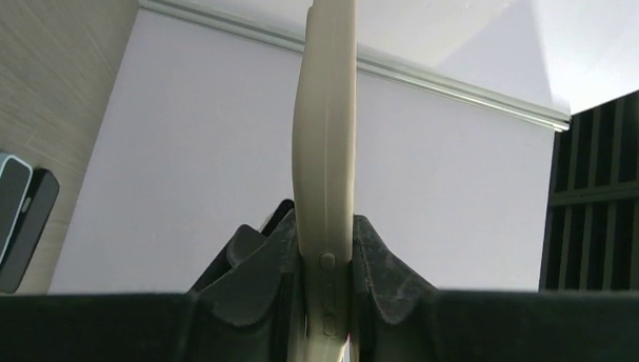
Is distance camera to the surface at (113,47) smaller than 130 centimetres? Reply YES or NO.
YES
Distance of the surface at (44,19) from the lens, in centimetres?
around 50.2 centimetres
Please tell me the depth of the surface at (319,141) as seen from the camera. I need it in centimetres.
around 9.6 centimetres
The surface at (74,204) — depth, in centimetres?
around 75.7 centimetres
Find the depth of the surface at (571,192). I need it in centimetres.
around 260.8 centimetres
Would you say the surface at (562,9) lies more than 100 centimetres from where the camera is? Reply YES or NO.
NO
